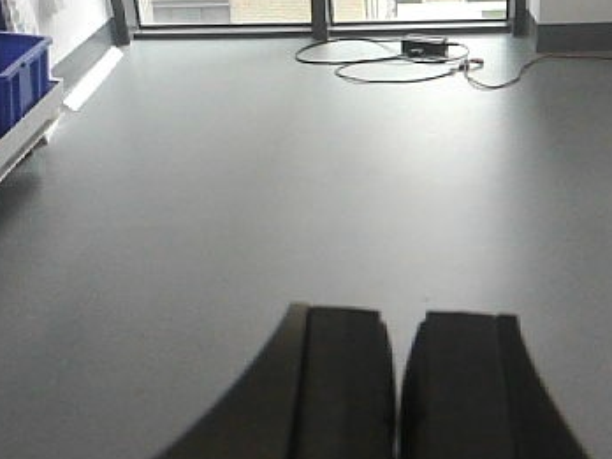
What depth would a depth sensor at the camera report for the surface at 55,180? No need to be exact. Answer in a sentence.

The surface at 55,180 appears at a camera distance of 2.5 metres.

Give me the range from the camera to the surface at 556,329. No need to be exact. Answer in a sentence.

In camera coordinates, the surface at 556,329 has a depth of 1.6 metres.

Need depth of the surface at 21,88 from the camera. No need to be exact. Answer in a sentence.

The surface at 21,88 is at a depth of 2.3 metres.

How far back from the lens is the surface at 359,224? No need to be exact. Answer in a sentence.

Measured from the camera, the surface at 359,224 is 2.1 metres away.

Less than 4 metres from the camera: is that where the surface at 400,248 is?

yes

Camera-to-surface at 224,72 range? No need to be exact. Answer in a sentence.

Along the camera's viewing axis, the surface at 224,72 is 3.2 metres out.

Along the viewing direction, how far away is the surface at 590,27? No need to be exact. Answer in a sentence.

The picture puts the surface at 590,27 at a depth of 3.1 metres.

